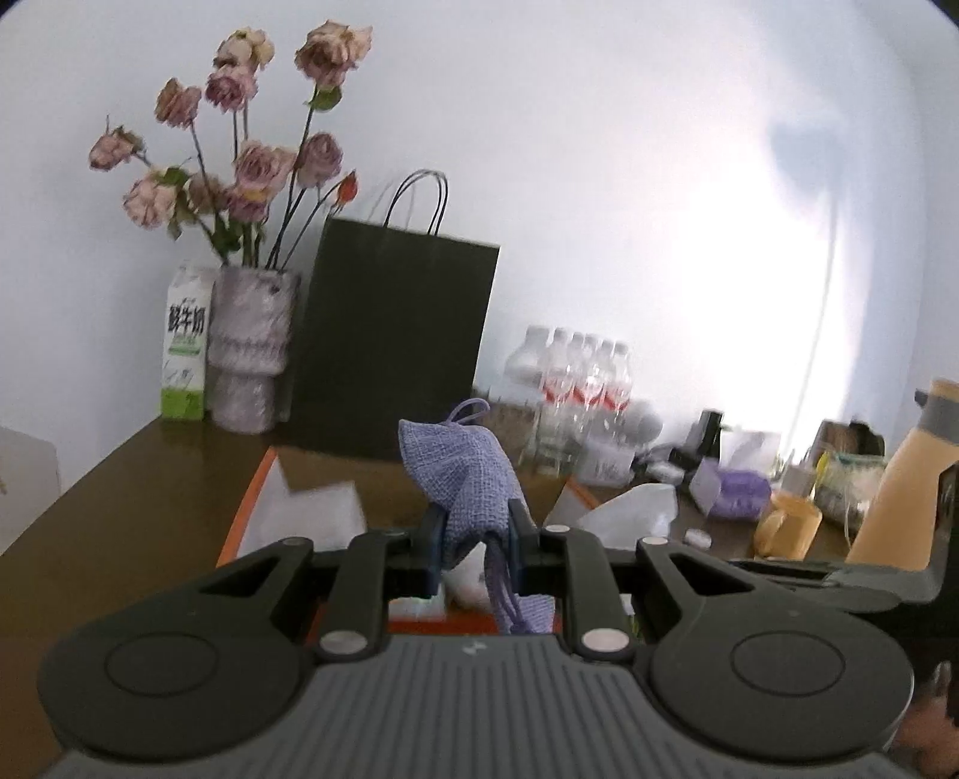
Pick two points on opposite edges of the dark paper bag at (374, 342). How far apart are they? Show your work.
Real size ≈ 25.0 cm
Endpoints: (302, 328), (475, 362)
Size in the image = √((475 − 302)² + (362 − 328)²) = 176 px
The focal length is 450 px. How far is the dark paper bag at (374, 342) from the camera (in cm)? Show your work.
Distance from the camera = focal length × real size ÷ size in the image = 450 × 25.0 ÷ 176 = 63.9 cm
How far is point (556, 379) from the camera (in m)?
0.74
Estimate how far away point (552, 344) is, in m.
0.76
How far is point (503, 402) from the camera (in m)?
0.67
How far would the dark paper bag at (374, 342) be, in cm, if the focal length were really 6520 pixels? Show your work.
Distance from the camera = focal length × real size ÷ size in the image = 6520 × 25.0 ÷ 176 = 926.1 cm
